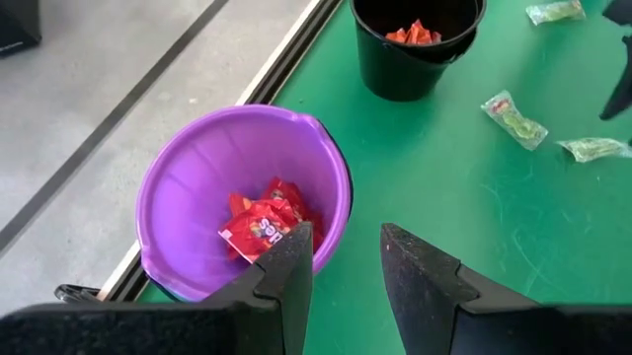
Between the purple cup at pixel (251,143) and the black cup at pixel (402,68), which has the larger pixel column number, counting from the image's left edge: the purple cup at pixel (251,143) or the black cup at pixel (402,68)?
the black cup

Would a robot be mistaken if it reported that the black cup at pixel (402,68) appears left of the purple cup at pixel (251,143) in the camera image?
yes

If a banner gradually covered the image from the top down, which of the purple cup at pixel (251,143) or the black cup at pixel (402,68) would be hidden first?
the black cup

